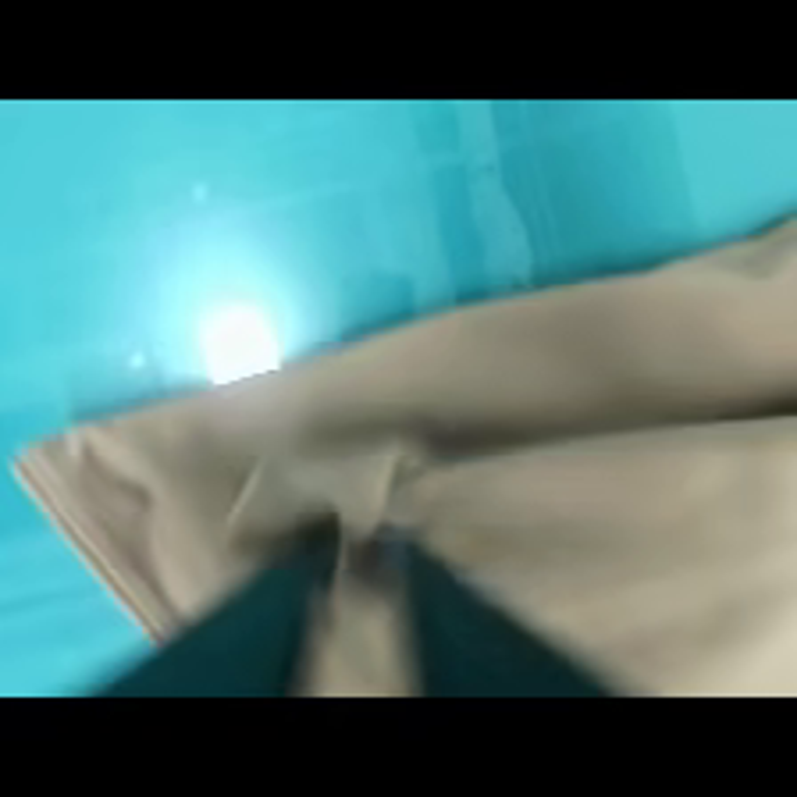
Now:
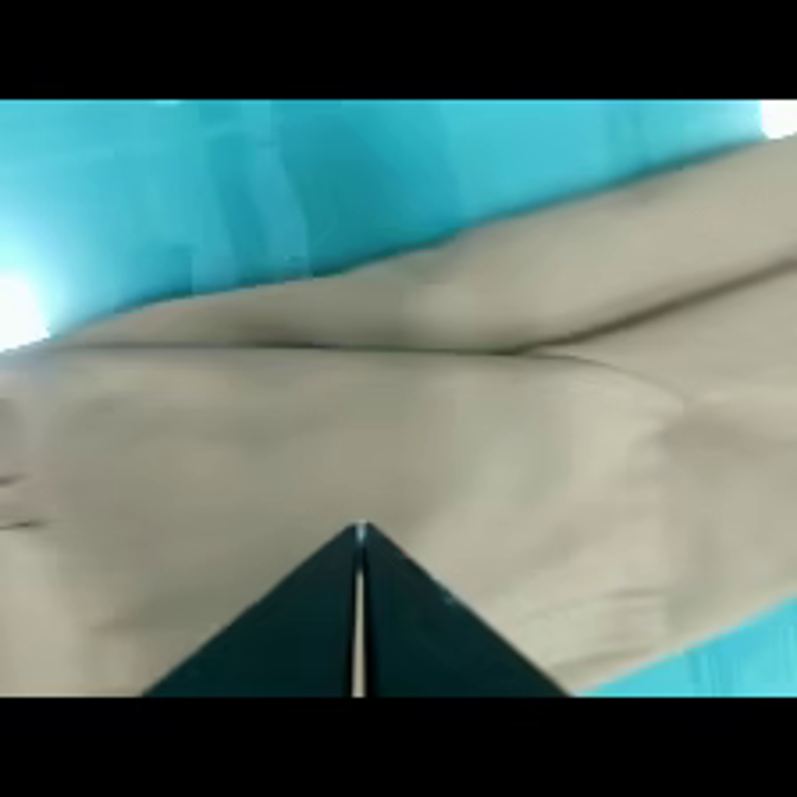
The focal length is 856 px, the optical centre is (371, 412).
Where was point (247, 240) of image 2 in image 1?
[547, 239]
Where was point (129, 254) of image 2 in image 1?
[424, 258]
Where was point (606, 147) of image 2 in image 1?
out of view
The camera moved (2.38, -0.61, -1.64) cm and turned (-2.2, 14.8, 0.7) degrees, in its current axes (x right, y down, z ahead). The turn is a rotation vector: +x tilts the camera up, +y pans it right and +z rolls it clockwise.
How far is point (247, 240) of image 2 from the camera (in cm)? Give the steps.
Same point in image 1: (547, 239)
Lens distortion: small
With the camera's turn undone = (547, 239) rotated by (2.2, -14.8, -0.7) degrees = (322, 207)
Shift in x = 322 - 247 = 75 px
Pixels from centre = 322 - 371 = -49 px
Depth = (focal length · move right - pixels from centre · move ahead) / shift = (856 · 2.38 - (-49) · (-1.64)) / 75 = (2037.28 - 80.36) / 75 = 1956.92 / 75 = 26.1 cm
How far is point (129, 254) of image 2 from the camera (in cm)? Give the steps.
Same point in image 1: (424, 258)
Lens distortion: small
With the camera's turn undone = (424, 258) rotated by (2.2, -14.8, -0.7) degrees = (198, 221)
Shift in x = 198 - 129 = 69 px
Pixels from centre = 198 - 371 = -173 px
Depth = (focal length · move right - pixels from centre · move ahead) / shift = (856 · 2.38 - (-173) · (-1.64)) / 69 = (2037.28 - 283.72) / 69 = 1753.56 / 69 = 25.4 cm
